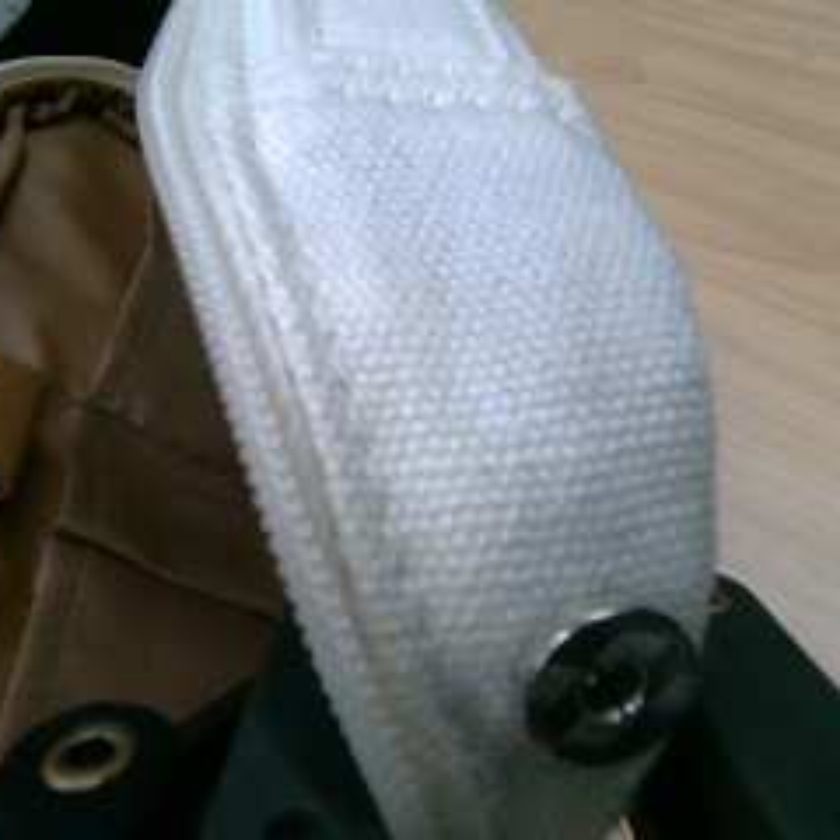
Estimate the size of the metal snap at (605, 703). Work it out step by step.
True span ≈ 1.4 cm
Opposite edges: (568, 759), (663, 616)
Span in pixels = √((663 − 568)² + (759 − 616)²) = 172 px
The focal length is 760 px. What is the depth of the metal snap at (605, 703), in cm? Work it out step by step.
Depth = focal length × true span ÷ span in pixels = 760 × 1.4 ÷ 172 = 6.2 cm
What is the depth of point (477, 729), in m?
0.06
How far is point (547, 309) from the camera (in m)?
0.07
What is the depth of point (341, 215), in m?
0.07
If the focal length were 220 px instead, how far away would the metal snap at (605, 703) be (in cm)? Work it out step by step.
Depth = focal length × true span ÷ span in pixels = 220 × 1.4 ÷ 172 = 1.8 cm
